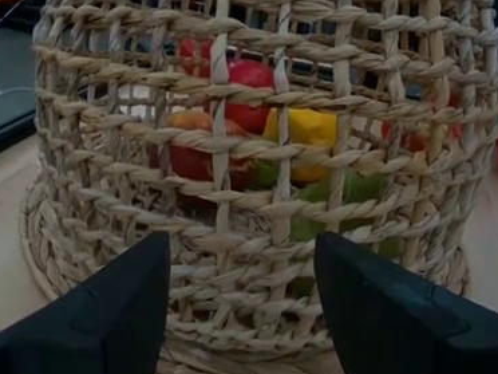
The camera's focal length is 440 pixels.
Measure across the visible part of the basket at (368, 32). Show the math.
Real size ≈ 25.5 cm
Edges: (42, 164), (489, 164)
Size in the image = 489 - 42 = 447 px
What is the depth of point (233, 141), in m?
0.191
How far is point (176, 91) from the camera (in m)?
0.190
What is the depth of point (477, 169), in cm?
23.1
